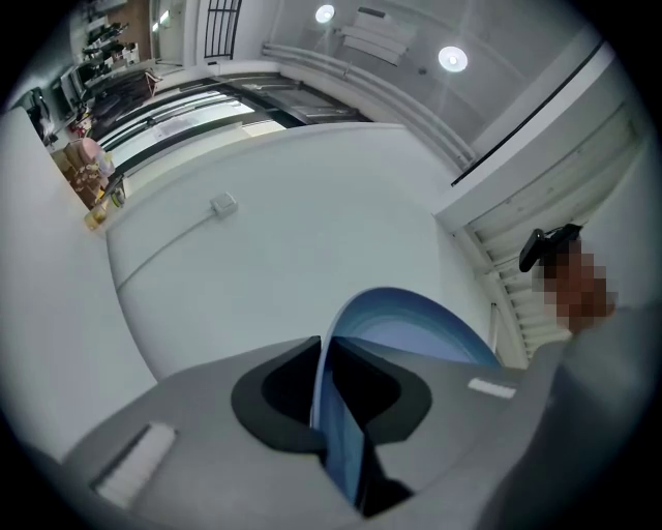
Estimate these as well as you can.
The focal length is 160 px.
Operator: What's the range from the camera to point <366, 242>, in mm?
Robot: Maybe 758 millimetres.
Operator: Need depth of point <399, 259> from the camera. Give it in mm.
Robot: Roughly 803 millimetres.
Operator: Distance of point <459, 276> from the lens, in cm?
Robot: 100.8 centimetres.
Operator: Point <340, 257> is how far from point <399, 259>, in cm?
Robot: Just about 35.9 centimetres.
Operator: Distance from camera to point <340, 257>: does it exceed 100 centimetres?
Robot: Nope.
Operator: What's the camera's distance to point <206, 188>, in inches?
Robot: Point <206, 188> sits about 21.9 inches away.
